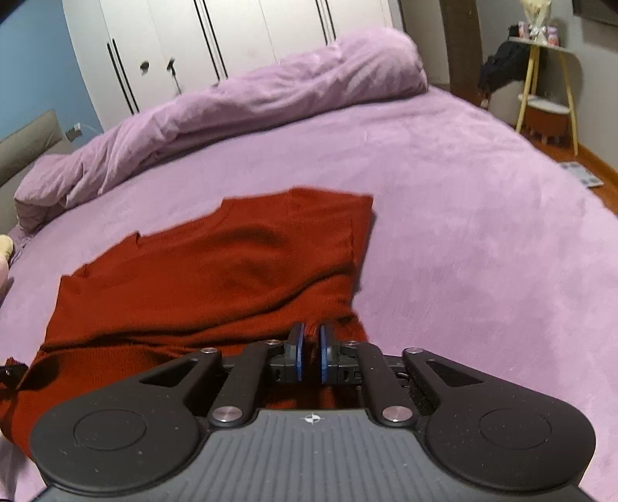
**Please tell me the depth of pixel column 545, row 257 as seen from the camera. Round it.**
19 centimeters

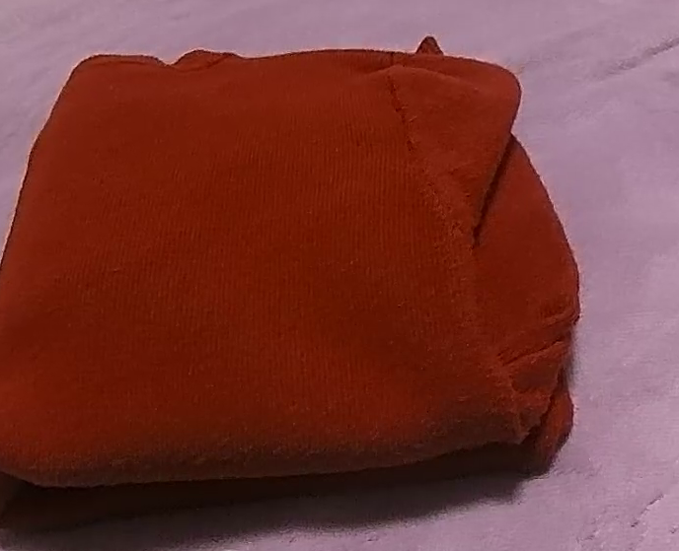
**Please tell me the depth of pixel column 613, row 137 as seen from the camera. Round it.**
34 centimeters

